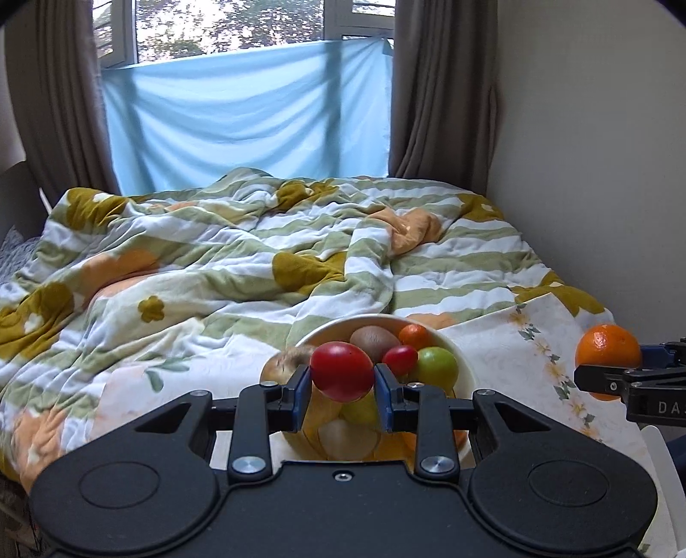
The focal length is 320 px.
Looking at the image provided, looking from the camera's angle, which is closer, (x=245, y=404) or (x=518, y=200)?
(x=245, y=404)

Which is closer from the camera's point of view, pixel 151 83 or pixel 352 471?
pixel 352 471

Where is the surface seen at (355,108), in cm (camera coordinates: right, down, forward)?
(5.0, -84.5, 123.5)

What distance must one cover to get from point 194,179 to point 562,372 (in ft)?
4.928

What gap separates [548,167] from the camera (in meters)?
0.858

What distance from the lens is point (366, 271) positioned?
0.660 m

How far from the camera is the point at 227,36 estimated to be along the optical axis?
3.040 ft

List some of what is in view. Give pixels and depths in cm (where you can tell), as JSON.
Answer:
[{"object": "small red fruit", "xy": [341, 370], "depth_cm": 13.7}, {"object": "cream bowl", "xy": [464, 365], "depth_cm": 30.6}, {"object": "kiwi", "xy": [374, 340], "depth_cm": 31.7}, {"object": "rumpled striped quilt", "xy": [240, 253], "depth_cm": 75.3}, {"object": "wall", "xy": [600, 129]}]

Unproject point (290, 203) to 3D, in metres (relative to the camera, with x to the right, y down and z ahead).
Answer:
(-0.179, -0.322, 1.024)

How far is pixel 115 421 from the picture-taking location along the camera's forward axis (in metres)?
0.268

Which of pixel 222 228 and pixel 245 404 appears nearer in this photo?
pixel 245 404

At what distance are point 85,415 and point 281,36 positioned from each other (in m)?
1.445

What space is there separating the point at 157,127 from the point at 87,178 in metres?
0.389

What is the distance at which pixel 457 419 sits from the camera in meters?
0.098

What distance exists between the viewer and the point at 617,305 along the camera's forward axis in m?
0.661

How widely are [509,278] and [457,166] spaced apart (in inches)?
30.32

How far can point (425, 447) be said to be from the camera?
0.227 ft

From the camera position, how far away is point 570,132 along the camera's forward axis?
0.709 m
